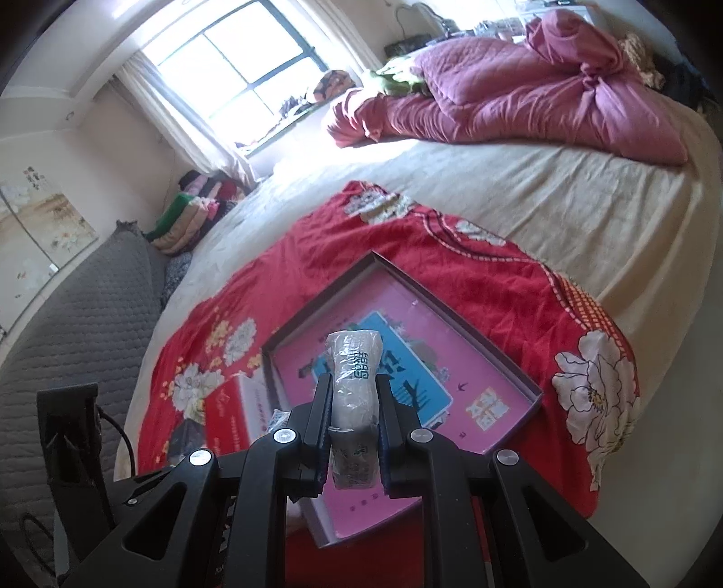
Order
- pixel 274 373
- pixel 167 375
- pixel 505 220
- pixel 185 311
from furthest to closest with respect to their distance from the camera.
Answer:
pixel 185 311, pixel 167 375, pixel 274 373, pixel 505 220

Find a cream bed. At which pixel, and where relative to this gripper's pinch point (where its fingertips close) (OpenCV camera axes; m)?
(564, 190), offset (0.301, -0.209, 0.165)

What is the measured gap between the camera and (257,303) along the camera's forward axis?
0.58 metres

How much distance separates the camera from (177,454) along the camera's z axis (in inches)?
12.46

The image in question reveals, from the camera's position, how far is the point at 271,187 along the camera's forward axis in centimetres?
137.2

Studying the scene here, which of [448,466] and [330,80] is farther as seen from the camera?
[330,80]

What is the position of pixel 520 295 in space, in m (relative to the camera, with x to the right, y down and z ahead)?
(0.165, -0.015, 0.247)

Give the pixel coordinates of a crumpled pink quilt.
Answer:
[520,89]

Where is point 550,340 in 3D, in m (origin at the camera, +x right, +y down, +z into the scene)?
(0.177, 0.028, 0.210)

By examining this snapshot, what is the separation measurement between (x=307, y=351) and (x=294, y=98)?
11.500 feet

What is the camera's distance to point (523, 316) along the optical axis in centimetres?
24.0

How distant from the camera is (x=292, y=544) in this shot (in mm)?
218

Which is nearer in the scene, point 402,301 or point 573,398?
point 573,398

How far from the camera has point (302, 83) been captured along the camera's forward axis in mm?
2617

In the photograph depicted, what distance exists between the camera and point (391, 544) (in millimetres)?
178

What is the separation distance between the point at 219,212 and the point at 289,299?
1679 millimetres

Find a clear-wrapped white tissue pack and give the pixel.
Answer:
(353,380)

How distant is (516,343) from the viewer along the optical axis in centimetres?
22.6

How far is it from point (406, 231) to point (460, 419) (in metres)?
0.29

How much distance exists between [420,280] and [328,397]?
0.27m
